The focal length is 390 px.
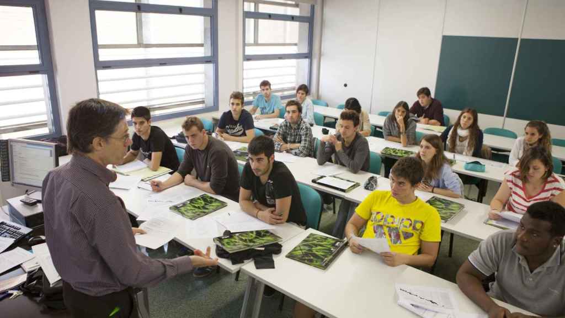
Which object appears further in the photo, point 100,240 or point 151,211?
point 151,211

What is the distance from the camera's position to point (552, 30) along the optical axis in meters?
6.05

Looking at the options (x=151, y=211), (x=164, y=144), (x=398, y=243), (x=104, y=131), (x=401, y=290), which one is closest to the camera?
(x=104, y=131)

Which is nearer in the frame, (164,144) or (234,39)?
(164,144)

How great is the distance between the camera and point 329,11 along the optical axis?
8.40 meters

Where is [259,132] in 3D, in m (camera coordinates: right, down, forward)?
(-0.32, -0.37, 5.41)

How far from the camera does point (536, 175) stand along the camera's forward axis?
299 centimetres

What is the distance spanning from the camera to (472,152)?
15.9 ft

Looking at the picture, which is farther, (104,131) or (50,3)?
(50,3)

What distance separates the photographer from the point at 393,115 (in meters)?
5.40

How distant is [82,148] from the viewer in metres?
1.50

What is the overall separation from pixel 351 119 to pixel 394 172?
154cm

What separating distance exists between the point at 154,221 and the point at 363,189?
72.4 inches

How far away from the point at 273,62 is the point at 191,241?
612 centimetres

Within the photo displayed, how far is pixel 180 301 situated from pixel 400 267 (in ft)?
5.82

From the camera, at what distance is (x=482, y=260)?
2.10m

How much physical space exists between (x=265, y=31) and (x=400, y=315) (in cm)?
686

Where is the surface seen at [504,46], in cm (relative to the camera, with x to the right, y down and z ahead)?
(366, -185, 648)

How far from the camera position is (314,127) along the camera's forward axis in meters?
6.13

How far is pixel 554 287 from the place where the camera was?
1936 millimetres

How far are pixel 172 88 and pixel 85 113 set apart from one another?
5.07 metres

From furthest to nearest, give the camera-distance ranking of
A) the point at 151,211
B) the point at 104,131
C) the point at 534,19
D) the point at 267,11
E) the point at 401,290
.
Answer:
the point at 267,11 > the point at 534,19 > the point at 151,211 > the point at 401,290 > the point at 104,131

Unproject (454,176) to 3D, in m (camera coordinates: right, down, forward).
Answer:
(1.53, 0.16, 3.49)
